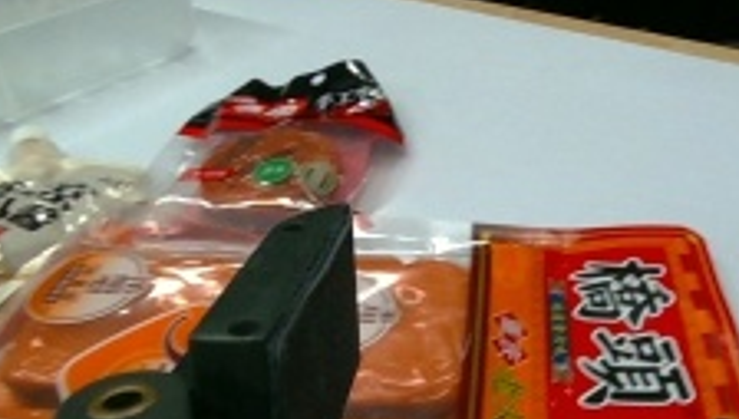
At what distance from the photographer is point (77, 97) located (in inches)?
18.04

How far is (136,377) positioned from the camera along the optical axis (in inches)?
2.88

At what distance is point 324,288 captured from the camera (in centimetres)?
8.4

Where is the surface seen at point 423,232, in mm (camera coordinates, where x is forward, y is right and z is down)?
(285, 22, 9)

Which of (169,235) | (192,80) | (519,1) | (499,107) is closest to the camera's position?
(169,235)

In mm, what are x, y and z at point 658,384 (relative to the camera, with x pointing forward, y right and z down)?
(204, 86, 52)

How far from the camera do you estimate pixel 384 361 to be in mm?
216

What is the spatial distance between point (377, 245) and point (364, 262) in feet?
0.065

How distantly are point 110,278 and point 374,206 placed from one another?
11.9cm

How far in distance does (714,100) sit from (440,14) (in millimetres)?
225

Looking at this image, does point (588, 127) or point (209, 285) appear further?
point (588, 127)

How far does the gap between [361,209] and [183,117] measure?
0.150 m

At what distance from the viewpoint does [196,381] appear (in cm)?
7.2

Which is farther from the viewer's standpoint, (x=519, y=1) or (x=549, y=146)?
(x=519, y=1)

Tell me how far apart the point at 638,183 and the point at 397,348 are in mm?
160

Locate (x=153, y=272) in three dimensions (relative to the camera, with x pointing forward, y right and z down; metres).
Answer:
(0.246, -0.068, 0.020)

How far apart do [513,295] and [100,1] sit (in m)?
0.325

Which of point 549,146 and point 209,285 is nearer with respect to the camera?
point 209,285

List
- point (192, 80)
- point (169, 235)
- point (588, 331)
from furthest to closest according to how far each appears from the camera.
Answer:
point (192, 80) → point (169, 235) → point (588, 331)

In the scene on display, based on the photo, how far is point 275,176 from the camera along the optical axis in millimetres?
312

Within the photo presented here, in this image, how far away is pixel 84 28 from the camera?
444 mm

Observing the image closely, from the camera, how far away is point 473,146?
360mm

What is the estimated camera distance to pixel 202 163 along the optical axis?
33.5 centimetres
